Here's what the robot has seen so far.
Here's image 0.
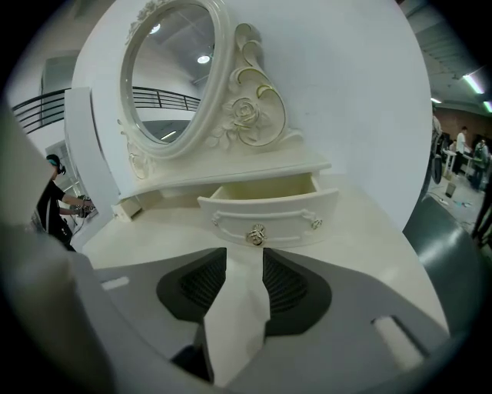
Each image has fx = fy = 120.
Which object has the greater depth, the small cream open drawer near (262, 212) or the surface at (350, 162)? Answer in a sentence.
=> The surface at (350, 162) is the more distant one.
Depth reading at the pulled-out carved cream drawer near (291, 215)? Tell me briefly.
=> 11.8 cm from the camera.
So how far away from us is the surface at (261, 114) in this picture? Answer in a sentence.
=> The depth is 22.2 cm.
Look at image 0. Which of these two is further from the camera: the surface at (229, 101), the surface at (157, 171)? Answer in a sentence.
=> That's the surface at (157, 171).
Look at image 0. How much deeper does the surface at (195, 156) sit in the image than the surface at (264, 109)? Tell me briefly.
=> Looks like 10.0 cm.
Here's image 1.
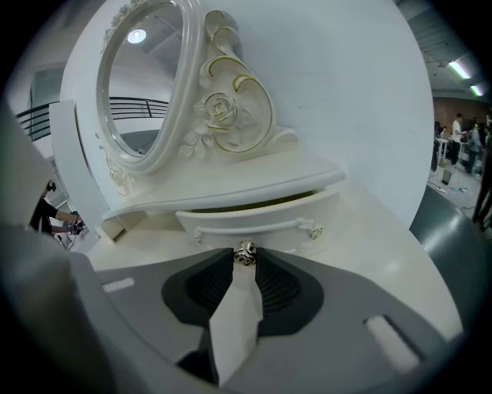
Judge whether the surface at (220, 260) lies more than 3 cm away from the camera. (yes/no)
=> yes
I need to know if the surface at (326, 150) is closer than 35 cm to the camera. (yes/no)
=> yes
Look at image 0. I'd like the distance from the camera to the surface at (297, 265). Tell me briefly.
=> 6.6 cm.
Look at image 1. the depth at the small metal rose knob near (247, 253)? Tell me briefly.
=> Approximately 10.6 cm.
